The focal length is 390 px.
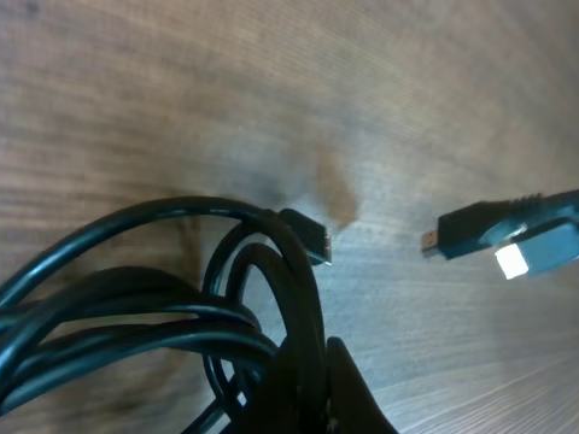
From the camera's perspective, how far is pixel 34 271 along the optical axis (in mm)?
107

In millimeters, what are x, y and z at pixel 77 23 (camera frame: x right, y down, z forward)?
(-56, -52, 108)

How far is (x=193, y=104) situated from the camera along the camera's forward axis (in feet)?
0.425

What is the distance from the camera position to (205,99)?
0.432ft

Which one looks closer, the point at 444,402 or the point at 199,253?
the point at 199,253

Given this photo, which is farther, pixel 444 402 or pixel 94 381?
pixel 444 402

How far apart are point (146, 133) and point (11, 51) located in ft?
0.120

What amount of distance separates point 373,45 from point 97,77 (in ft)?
0.376

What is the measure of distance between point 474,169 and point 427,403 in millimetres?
159

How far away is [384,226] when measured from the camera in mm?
197

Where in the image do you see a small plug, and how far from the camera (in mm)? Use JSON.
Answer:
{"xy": [316, 238], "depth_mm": 147}

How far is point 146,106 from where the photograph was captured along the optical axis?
0.398ft

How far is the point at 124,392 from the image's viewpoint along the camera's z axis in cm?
13.3

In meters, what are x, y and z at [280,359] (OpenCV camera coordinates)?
(-0.002, 0.029, 0.078)

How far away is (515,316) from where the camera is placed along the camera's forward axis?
323mm

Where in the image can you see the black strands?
(147, 326)

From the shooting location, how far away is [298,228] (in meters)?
0.146

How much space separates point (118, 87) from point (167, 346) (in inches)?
2.96

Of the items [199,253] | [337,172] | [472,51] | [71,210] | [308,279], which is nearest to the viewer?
[308,279]
